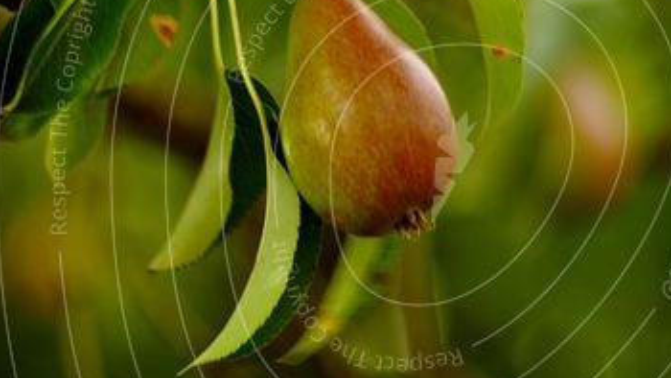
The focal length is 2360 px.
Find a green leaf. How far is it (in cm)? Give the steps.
Pixel: (265, 269)
Endpoints: (232, 355), (294, 185)
Apparent span = sqrt((294 - 232)**2 + (355 - 185)**2) = 181 px
Real span ~ 5.6 cm
Distance from the camera = focal length * real span / apparent span = 2360 * 5.6 / 181 = 73.0 cm
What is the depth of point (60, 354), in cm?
113.7
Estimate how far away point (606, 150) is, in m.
1.050
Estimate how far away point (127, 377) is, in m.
1.140
